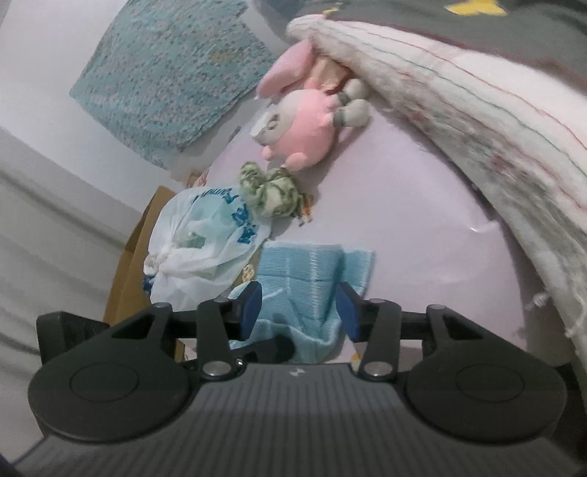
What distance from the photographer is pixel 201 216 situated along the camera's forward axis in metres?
0.325

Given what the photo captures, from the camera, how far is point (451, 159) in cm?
19.8

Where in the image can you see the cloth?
(312,272)

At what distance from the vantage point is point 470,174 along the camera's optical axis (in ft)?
0.569

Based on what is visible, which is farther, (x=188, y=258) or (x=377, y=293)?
(x=188, y=258)

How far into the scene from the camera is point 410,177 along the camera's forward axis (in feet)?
0.739

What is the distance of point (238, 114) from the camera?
169.6cm

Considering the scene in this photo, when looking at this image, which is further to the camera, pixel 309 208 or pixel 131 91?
pixel 131 91

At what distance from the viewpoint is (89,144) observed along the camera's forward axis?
55.99 inches

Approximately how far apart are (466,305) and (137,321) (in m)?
0.176

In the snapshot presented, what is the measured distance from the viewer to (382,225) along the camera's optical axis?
0.226 m

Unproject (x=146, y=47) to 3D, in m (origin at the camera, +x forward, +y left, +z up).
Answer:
(1.238, 0.977, 1.230)

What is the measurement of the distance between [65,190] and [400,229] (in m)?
2.154

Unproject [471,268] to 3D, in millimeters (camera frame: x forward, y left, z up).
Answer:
(155, -114, -19)

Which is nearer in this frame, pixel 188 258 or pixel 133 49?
pixel 188 258

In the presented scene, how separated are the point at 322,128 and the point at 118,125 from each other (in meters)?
1.807

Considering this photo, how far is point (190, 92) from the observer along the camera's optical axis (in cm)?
150.9

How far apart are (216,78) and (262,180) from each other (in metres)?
1.616
